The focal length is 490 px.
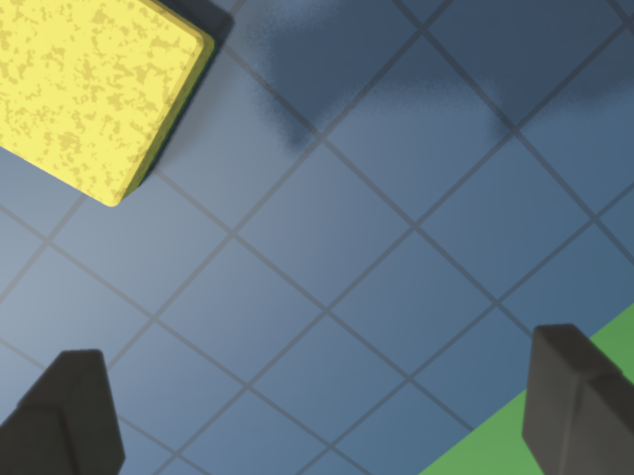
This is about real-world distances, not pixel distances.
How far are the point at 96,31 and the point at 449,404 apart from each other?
236 mm

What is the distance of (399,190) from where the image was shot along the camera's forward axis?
22.2 centimetres

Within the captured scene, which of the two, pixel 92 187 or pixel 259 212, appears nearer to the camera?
pixel 92 187

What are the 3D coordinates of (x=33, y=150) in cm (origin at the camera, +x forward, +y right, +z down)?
(17.9, -10.3, -3.2)

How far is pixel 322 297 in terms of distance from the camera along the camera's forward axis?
0.784ft

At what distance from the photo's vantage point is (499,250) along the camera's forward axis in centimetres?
23.3

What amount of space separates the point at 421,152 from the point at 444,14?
5.6 cm

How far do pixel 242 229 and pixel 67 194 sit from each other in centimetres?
7.8

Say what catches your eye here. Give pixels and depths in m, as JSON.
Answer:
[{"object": "sponge", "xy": [95, 86], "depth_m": 0.172}]

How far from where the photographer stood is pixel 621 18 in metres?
0.200

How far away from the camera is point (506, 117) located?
0.212 metres

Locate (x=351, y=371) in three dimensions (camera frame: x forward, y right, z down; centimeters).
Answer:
(25.4, 1.8, 6.9)

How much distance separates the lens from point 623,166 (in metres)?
0.221

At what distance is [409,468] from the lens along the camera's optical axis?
0.910 feet

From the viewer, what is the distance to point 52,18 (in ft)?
0.539

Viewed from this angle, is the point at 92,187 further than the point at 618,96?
No

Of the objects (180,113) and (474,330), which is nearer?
(180,113)

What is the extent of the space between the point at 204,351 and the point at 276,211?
82 millimetres
